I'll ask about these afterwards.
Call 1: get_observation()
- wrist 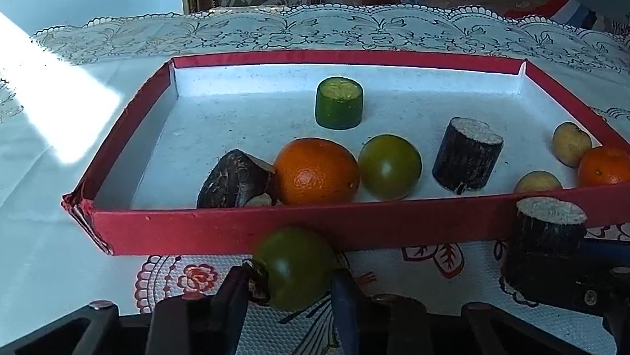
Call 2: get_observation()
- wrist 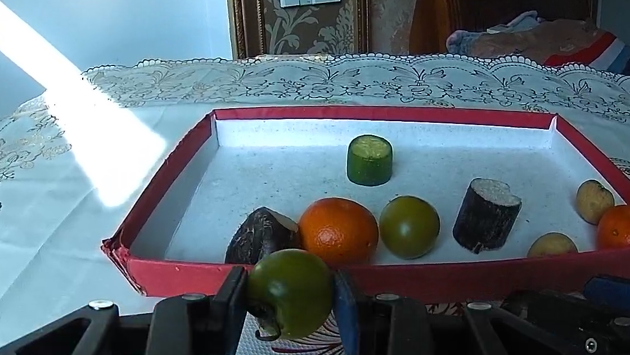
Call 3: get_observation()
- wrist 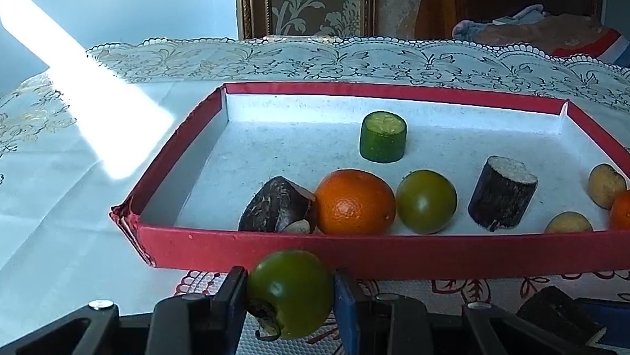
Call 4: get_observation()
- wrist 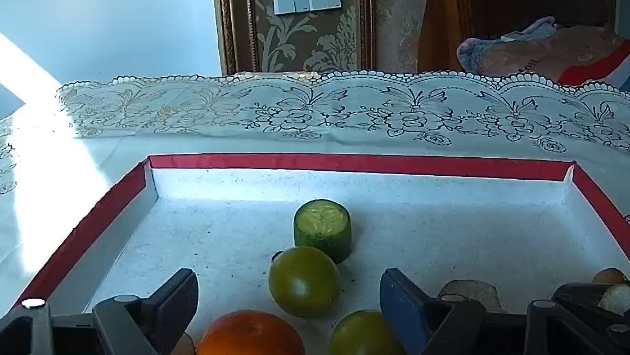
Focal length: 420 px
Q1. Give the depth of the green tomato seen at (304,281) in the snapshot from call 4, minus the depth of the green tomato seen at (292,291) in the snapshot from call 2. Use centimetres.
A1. 4.4

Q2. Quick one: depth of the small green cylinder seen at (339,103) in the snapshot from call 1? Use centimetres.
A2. 27.2

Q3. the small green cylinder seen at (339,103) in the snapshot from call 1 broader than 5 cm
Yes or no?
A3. No

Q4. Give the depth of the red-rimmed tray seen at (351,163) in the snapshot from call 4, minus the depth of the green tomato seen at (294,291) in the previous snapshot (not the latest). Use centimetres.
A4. 13.5

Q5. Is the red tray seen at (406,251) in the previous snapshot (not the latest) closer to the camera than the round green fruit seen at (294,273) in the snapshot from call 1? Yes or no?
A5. No

